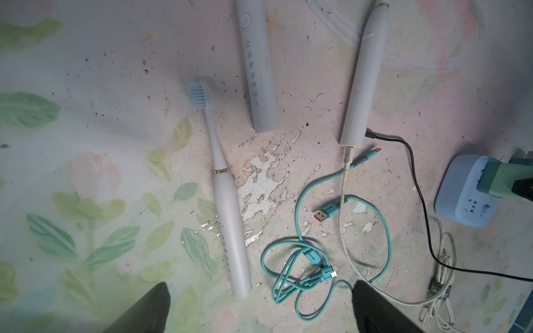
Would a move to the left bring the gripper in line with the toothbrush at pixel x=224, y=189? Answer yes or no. yes
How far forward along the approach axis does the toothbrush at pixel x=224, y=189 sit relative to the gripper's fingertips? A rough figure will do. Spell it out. nine centimetres
